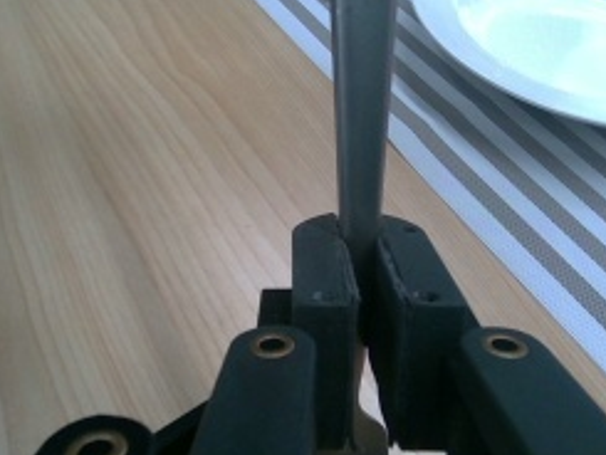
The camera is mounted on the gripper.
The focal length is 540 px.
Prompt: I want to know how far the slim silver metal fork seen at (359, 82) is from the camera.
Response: 72 millimeters.

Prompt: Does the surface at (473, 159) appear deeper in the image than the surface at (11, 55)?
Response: No.

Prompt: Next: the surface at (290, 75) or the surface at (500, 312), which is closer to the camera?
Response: The surface at (500, 312).

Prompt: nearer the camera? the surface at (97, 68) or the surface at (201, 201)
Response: The surface at (201, 201).

